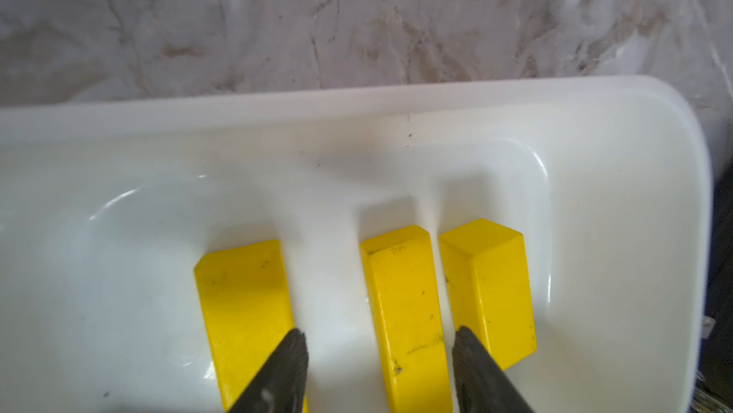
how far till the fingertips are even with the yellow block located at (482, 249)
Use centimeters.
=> 3.5 cm from the fingertips.
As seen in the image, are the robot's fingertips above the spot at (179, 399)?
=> Yes.
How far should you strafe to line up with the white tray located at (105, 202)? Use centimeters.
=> 9.5 cm to the left or so.
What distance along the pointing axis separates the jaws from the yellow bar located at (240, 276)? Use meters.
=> The yellow bar located at (240, 276): 0.015 m.
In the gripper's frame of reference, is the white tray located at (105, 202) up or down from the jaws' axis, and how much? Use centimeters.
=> Go 3.6 cm up.
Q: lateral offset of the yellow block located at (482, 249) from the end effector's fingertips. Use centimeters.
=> Probably 4.3 cm to the right.
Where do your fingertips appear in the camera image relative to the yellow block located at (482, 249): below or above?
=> In the camera image, the fingertips are below the yellow block located at (482, 249).
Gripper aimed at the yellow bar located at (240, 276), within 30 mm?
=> no
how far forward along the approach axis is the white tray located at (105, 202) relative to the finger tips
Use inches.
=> About 0.9 in.
